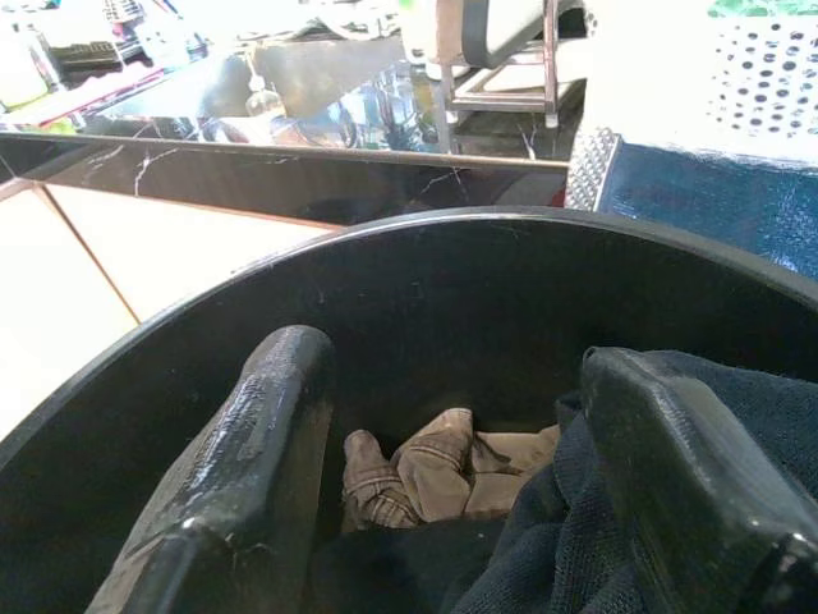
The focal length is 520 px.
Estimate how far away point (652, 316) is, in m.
0.211
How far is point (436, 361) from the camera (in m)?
0.292
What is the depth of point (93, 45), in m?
1.161
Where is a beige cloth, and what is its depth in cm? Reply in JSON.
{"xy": [453, 472], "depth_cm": 28.1}
